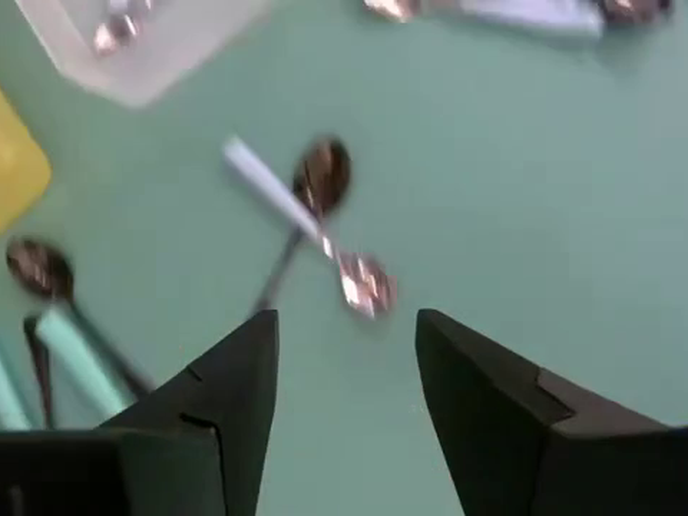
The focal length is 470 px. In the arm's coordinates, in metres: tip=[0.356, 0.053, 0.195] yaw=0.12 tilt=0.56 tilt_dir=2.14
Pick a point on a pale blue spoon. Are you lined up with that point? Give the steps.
Pale blue spoon: at (273, 185)
Spot straight below the gripper: (412, 327)
Offset right in the picture ≈ -0.087 m
Offset up in the picture ≈ 0.094 m
Picture right, in the arm's axes = (cos(yaw), sin(yaw)) = (cos(0.12), sin(0.12)) = (0.993, 0.120)
Picture up, in the arm's axes = (-sin(yaw), cos(yaw)) = (-0.120, 0.993)
Move = offset right × picture right + offset up × picture up = -0.087 × (0.993, 0.120) + 0.094 × (-0.120, 0.993) = (-0.098, 0.083) m
Goal = tip + move = (0.356, 0.053) + (-0.098, 0.083) = (0.258, 0.136) m
Distance to move = √((-0.098)² + 0.083²) = 0.128 m
Lined up (within 0.02 m)? 0.128 ≥ 0.02, so no
